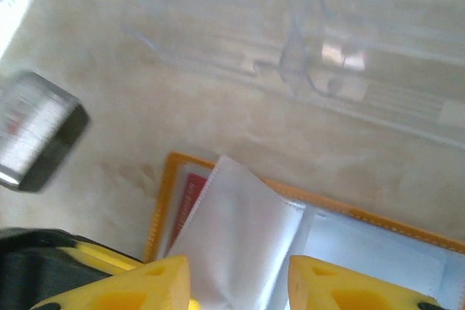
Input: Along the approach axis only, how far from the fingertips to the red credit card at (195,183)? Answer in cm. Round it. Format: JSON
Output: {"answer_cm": 9}
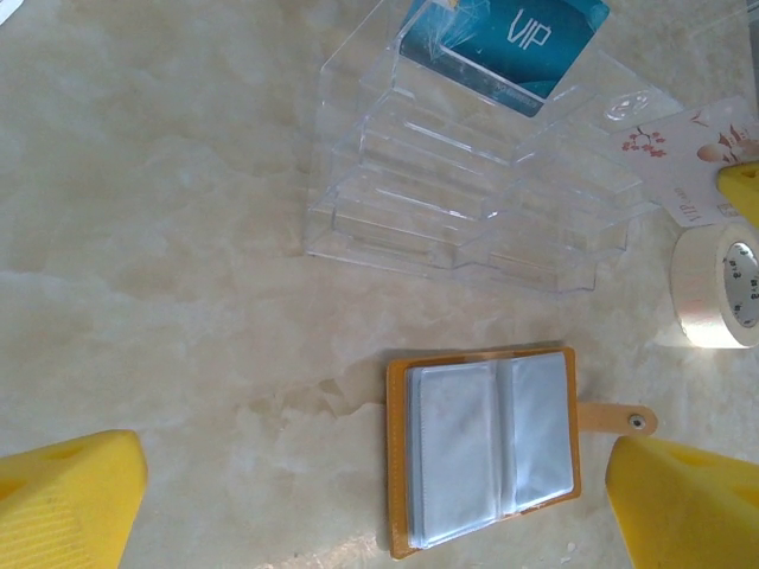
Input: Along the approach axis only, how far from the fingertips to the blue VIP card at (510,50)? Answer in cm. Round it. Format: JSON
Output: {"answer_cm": 16}
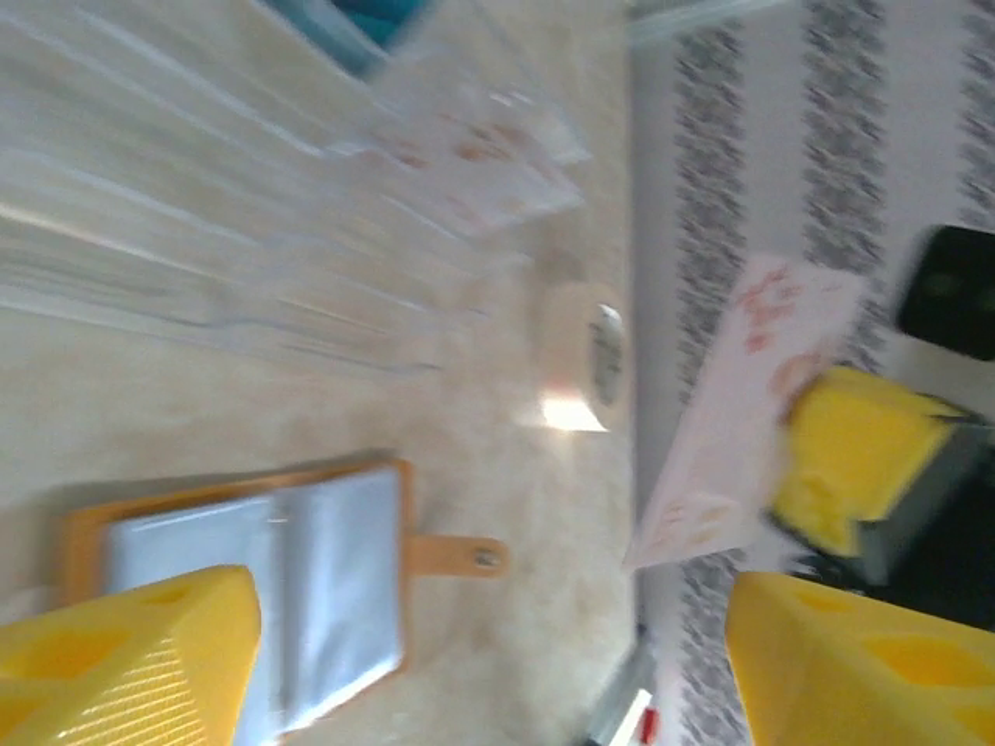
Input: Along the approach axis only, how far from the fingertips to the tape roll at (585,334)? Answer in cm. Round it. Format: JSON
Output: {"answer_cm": 34}
